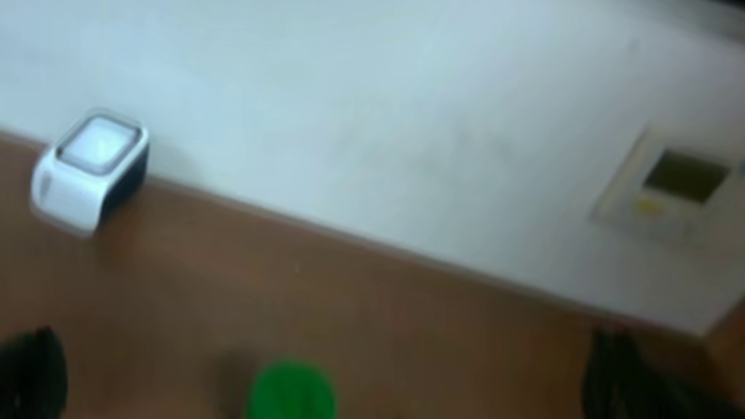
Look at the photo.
what's the in-plane offset to the green-lidded jar at pixel (291, 408) from the tool tip's line

That's 1.5 centimeters to the left and 23.9 centimeters down.

fingertips to the green-lidded jar at pixel (291, 408), forward component along the approach axis only?

20.0 centimeters ahead.

